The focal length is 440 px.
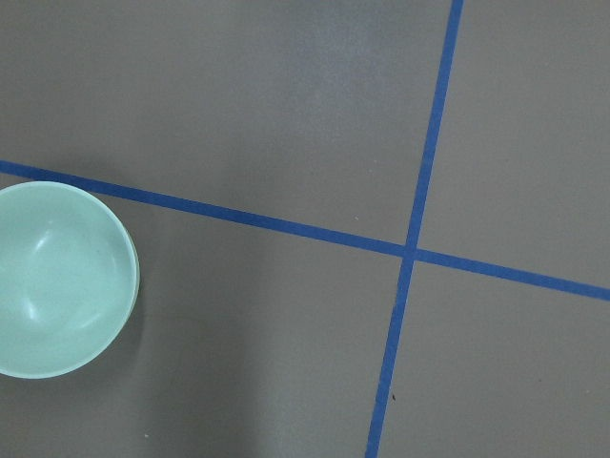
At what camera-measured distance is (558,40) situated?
0.386m

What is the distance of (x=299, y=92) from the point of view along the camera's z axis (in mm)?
375

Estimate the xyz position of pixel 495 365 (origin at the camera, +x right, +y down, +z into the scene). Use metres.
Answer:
(0.159, 0.116, 0.368)

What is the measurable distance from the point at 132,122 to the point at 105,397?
226 millimetres

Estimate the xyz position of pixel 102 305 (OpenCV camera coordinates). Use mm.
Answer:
(-160, 62, 347)

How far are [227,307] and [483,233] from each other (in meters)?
0.225

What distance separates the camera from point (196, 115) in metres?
0.371

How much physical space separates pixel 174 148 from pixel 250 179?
0.224 ft

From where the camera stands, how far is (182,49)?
37.4 cm

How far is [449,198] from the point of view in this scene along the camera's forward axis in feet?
1.228

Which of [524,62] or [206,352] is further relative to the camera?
[524,62]

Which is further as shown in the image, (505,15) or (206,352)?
(505,15)

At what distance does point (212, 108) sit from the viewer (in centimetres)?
37.2

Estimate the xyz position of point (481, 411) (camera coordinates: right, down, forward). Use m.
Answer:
(0.147, 0.153, 0.365)

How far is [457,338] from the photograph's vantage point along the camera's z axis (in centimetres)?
36.8

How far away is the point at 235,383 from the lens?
1.178 ft

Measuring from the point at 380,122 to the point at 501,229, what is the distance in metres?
0.138

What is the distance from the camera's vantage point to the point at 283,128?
0.373m

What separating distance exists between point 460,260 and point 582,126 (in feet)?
0.526

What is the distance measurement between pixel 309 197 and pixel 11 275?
0.241 m
